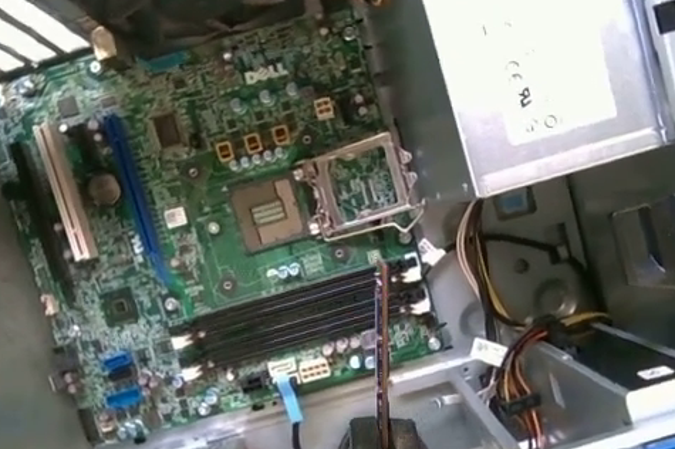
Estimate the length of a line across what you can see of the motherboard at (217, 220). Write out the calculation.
Real size ≈ 24.9 cm
Opposite edges: (33, 271), (408, 168)
Size in the image = √((408 − 33)² + (271 − 168)²) = 389 px
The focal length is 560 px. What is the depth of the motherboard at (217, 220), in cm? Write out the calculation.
Distance from the camera = focal length × real size ÷ size in the image = 560 × 24.9 ÷ 389 = 35.8 cm
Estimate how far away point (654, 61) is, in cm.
21.2
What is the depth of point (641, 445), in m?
0.227
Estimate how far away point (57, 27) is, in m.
0.310
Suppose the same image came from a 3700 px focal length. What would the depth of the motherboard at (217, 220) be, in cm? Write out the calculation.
Distance from the camera = focal length × real size ÷ size in the image = 3700 × 24.9 ÷ 389 = 236.8 cm
